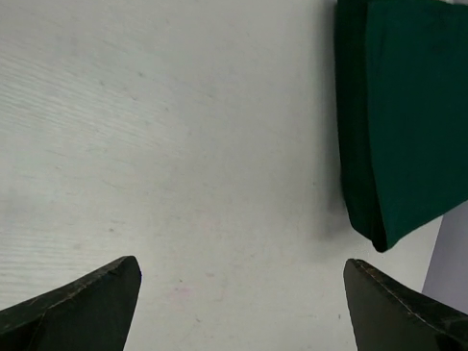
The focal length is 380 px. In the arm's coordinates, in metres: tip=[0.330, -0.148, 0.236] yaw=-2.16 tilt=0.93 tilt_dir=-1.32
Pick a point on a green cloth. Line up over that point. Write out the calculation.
Green cloth: pixel (420, 61)
Spot straight below the gripper: (72, 196)
Gap right in the image ≈ 0.402 m
Gap up in the image ≈ 0.136 m
Image right, in the arm's axes = (cos(yaw), sin(yaw)) = (cos(-2.16), sin(-2.16)) = (-0.556, -0.831)
Image up, in the arm's axes = (-sin(yaw), cos(yaw)) = (0.831, -0.556)
Move = gap right · image right + gap up · image up = 0.402 · (-0.556, -0.831) + 0.136 · (0.831, -0.556) = (-0.110, -0.410) m
Target = tip + move = (0.330, -0.148) + (-0.110, -0.410) = (0.220, -0.558) m
Length of the move = √((-0.110)² + (-0.410)²) = 0.424 m
Already lined up (within 0.02 m)? 0.424 ≥ 0.02, so no
